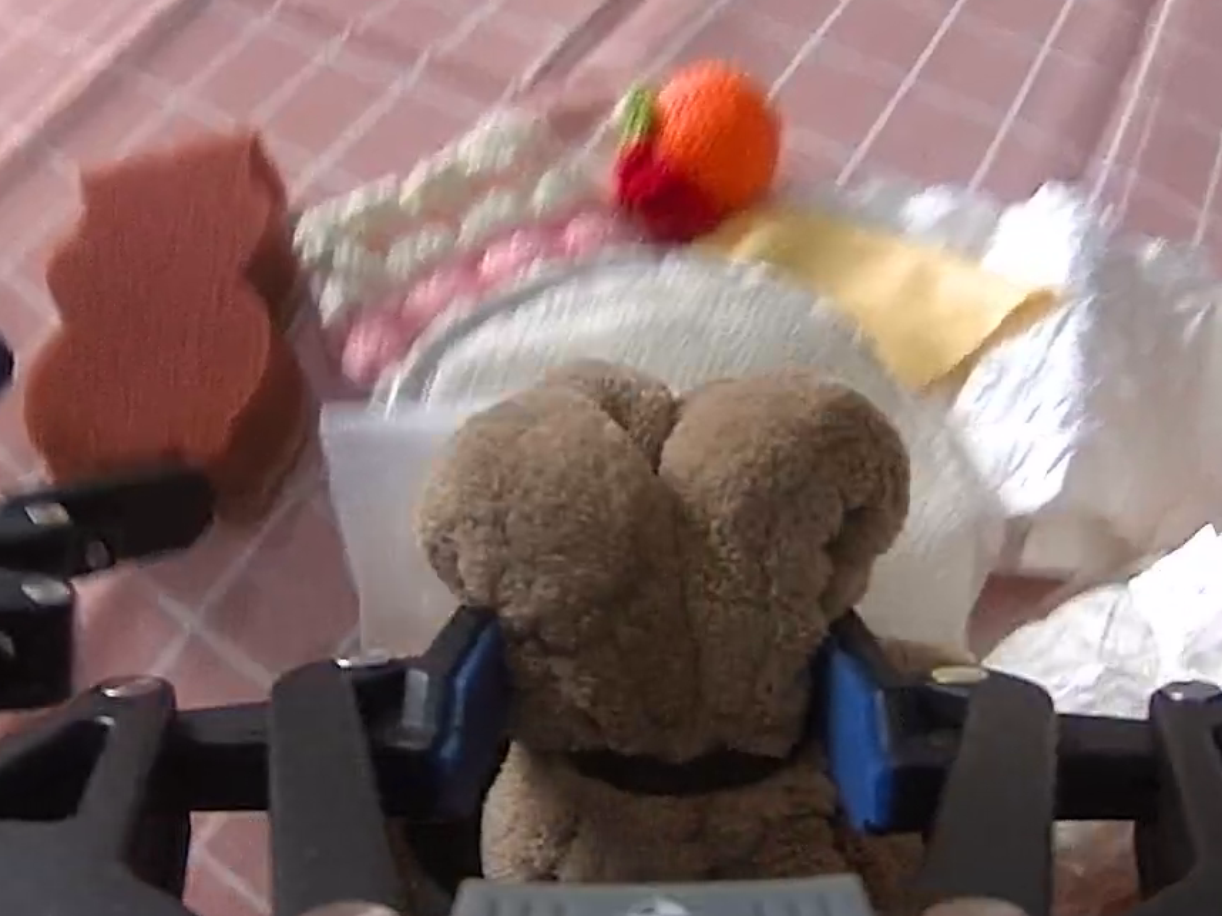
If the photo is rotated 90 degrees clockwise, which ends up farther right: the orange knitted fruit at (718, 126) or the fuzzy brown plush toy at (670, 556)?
the orange knitted fruit
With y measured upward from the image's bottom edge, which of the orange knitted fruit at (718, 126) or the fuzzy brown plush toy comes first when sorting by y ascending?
the fuzzy brown plush toy
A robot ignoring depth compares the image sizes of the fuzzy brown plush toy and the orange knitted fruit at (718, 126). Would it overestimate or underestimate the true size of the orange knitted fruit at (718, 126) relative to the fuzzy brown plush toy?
underestimate
